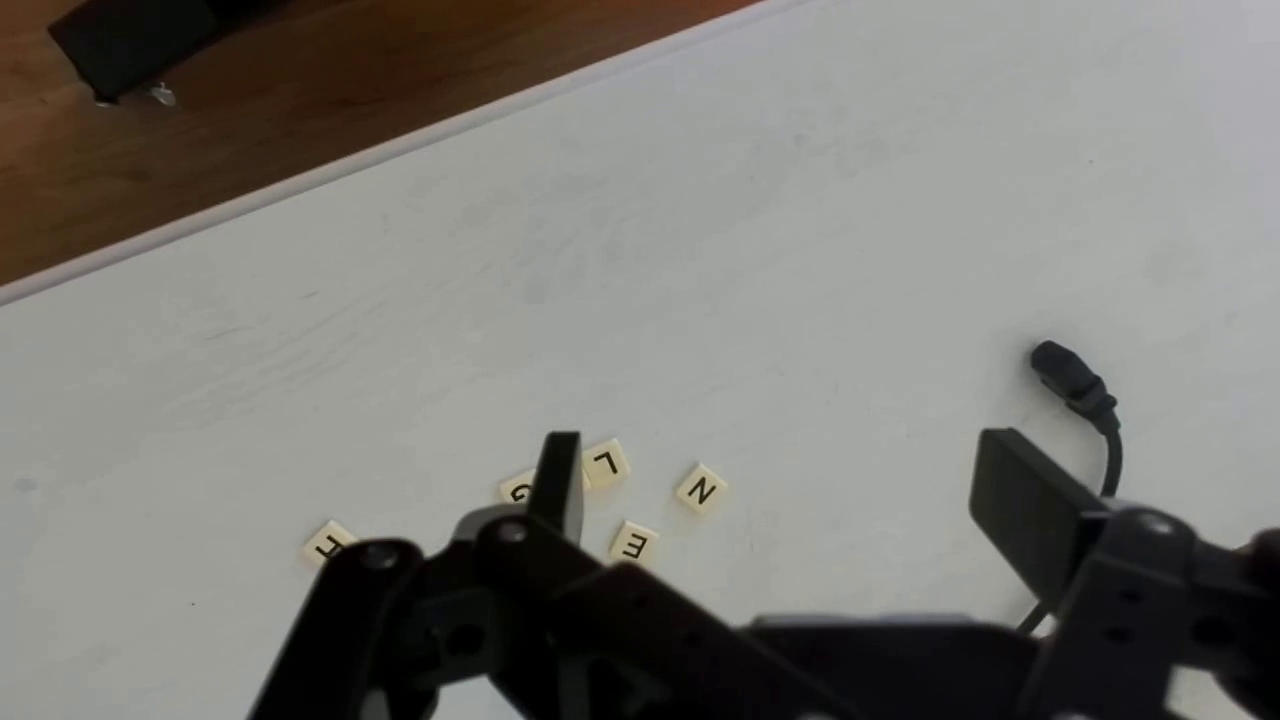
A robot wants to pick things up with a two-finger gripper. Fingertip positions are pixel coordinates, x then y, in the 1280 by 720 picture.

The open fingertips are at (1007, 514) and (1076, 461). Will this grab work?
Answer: No

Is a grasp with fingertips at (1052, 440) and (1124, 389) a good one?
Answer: Yes

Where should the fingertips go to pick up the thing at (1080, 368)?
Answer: [[1056, 432], [1114, 384]]

